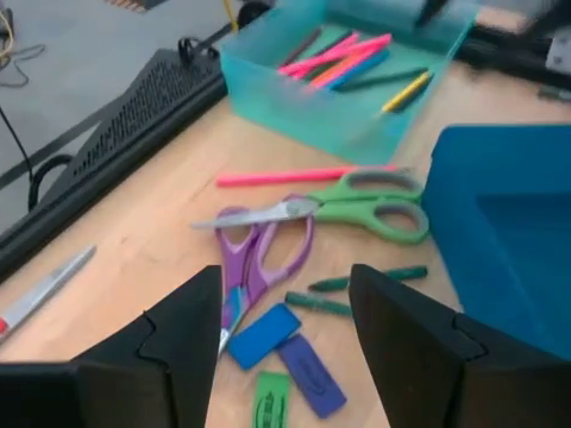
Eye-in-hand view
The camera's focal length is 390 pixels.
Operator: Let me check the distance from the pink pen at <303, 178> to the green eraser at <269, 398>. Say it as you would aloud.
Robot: eighteen centimetres
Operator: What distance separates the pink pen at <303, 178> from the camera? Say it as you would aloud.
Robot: thirty-four centimetres
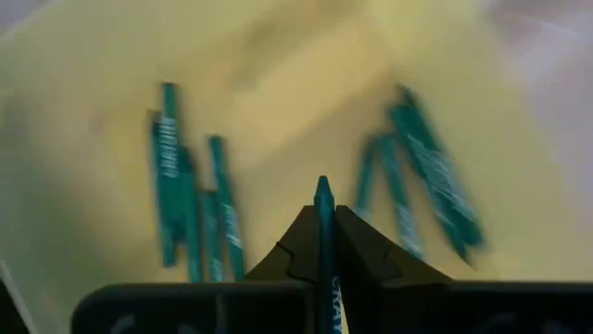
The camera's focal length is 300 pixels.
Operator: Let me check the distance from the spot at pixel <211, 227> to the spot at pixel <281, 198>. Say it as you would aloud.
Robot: five centimetres
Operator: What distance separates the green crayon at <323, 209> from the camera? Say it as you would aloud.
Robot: ten centimetres
